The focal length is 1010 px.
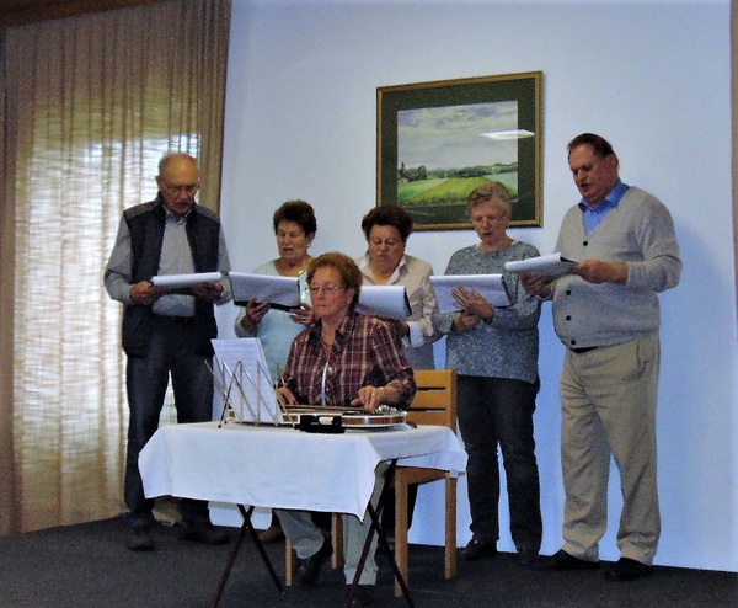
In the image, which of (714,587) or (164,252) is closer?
(714,587)

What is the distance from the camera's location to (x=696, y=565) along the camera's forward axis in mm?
4152

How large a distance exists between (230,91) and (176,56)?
0.36m

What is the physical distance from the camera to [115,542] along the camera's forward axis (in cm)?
462

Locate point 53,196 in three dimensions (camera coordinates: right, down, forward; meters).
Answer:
(-1.80, -0.62, 5.75)

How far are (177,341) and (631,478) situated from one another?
2.04 metres

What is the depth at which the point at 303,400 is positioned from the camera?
11.0 feet

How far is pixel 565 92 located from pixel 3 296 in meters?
3.38

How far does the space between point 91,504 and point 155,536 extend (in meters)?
0.92

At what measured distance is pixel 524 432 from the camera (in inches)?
163

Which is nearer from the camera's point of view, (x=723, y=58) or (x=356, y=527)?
(x=356, y=527)

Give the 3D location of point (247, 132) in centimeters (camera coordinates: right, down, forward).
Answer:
(-64, -90, 530)

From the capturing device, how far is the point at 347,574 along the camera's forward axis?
3.36 metres

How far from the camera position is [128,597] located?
3.51 m

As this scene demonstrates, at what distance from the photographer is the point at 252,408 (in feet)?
9.92

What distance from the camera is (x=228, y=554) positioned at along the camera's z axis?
4.28m

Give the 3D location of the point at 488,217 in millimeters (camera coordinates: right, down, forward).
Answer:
(503, -364, 4219)

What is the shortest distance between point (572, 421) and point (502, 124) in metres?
1.47

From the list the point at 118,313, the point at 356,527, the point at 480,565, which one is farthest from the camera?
the point at 118,313

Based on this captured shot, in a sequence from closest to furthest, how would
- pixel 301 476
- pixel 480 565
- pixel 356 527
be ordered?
pixel 301 476, pixel 356 527, pixel 480 565

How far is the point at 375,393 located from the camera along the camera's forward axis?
3029 mm

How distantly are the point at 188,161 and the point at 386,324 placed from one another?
1548 millimetres
